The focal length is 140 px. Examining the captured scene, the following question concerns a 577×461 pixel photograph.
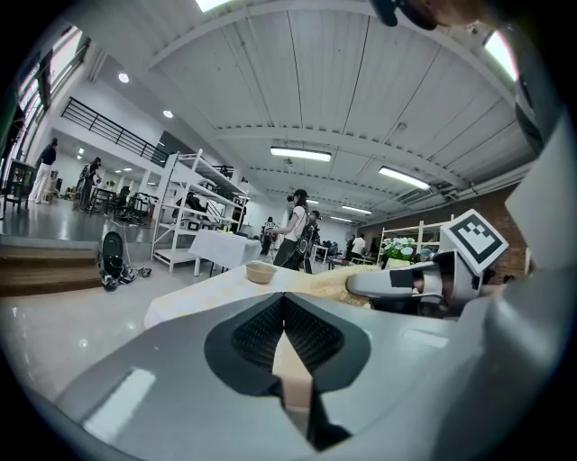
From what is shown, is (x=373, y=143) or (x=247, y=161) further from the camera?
(x=247, y=161)

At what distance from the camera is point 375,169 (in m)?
2.775

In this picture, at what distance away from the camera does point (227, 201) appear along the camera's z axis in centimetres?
285.1

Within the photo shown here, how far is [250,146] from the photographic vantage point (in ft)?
9.964

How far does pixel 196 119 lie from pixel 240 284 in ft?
10.424

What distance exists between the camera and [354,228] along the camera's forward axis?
5.145 m

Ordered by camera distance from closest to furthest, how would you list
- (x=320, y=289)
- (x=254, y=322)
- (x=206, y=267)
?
(x=254, y=322) < (x=320, y=289) < (x=206, y=267)

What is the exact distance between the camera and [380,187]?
11.417 feet

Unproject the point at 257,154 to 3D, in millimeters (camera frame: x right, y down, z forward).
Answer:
(-743, -1975, 3373)

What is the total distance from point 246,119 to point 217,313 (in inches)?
118.58

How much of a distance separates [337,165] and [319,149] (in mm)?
699

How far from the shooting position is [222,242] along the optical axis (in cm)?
177.3

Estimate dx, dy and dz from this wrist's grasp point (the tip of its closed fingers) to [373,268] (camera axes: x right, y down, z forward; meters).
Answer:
(0.111, 0.002, 0.050)

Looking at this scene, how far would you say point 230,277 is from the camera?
418mm

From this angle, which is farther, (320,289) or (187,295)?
(187,295)

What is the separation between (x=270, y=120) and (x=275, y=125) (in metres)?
0.145

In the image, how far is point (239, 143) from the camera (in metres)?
2.985

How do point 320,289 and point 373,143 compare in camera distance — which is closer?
point 320,289

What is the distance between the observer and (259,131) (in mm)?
2294

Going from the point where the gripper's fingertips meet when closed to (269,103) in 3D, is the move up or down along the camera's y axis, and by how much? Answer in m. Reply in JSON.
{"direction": "up", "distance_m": 2.026}

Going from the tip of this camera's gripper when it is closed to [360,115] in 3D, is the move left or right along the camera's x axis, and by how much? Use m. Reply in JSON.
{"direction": "right", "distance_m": 1.120}

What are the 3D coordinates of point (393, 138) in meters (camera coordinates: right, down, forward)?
(1.846, -1.525, 1.699)

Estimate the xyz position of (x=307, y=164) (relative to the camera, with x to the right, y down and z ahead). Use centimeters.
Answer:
(60.8, -168.5, 340.1)

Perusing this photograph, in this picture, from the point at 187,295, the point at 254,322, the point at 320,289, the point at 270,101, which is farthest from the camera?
the point at 270,101

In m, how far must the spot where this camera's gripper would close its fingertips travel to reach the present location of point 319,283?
0.076

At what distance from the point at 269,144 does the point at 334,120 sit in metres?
1.581

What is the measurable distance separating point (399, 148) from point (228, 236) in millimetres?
3279
